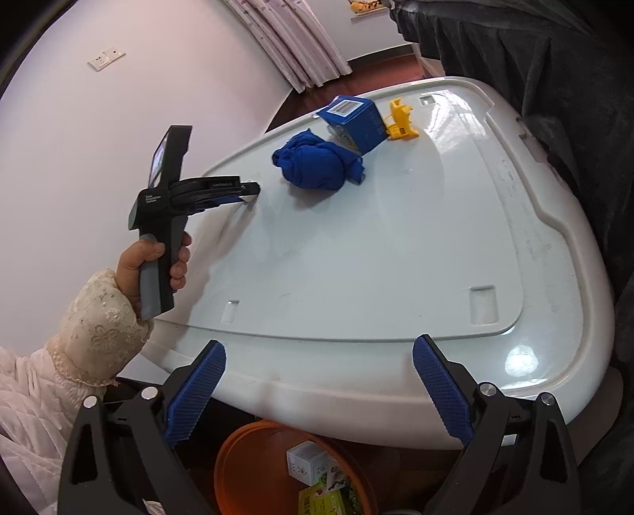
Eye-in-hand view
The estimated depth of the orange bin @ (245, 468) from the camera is two hundred ninety-two millimetres.
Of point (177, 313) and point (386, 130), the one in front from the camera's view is point (386, 130).
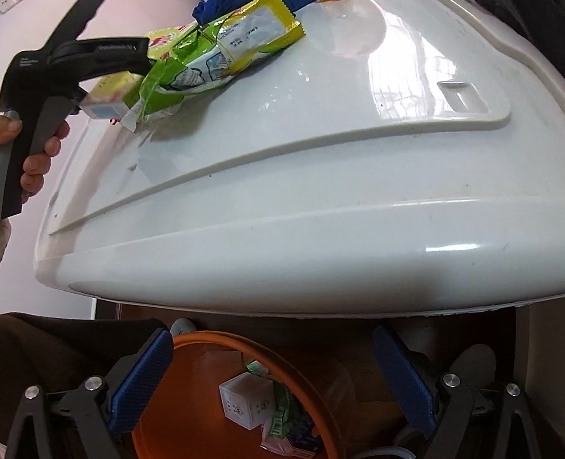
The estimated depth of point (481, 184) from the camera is seventy-five millimetres.
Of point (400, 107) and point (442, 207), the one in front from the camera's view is point (442, 207).
